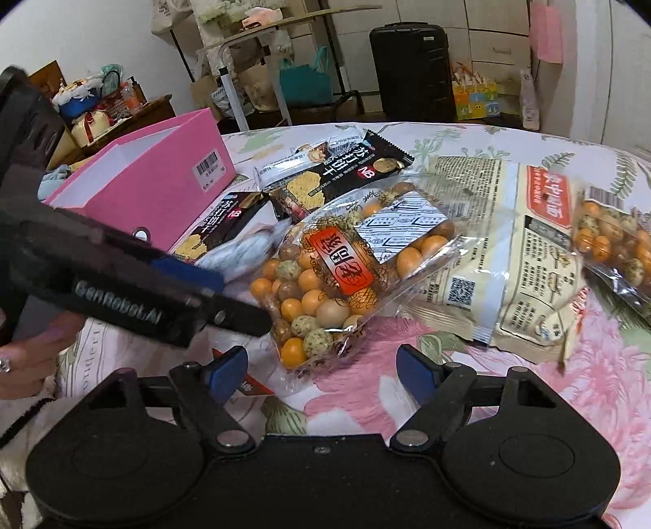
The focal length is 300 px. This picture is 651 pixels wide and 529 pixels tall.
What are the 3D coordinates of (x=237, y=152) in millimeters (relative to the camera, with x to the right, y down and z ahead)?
(-140, -214, 460)

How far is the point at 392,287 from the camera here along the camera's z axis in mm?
163

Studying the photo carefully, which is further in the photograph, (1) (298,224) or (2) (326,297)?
(1) (298,224)

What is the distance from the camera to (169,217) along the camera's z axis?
0.305 metres

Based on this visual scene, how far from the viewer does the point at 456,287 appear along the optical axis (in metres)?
0.156

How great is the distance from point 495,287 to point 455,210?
61 mm

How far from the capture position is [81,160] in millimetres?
923

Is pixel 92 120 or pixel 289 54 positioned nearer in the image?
pixel 92 120

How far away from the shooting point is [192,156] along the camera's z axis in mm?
313

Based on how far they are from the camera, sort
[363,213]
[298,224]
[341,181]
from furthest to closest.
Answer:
[341,181], [298,224], [363,213]

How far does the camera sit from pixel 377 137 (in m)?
0.290

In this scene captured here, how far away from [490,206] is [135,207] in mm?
313

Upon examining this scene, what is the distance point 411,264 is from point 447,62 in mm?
1445

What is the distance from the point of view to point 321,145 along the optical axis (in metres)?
0.318

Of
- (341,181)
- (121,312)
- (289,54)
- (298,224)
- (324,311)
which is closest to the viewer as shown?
(121,312)

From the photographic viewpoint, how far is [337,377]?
167 millimetres

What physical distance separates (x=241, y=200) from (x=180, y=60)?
191.3 centimetres

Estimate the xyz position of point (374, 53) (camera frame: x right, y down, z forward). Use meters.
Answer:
(0.252, -1.074, 1.116)

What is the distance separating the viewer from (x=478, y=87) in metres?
1.164

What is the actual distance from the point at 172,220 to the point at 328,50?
1484 millimetres

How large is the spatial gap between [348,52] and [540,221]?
1.645 metres

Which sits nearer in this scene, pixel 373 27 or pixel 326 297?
pixel 326 297

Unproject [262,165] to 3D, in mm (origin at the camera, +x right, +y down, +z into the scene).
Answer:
(-82, -162, 397)
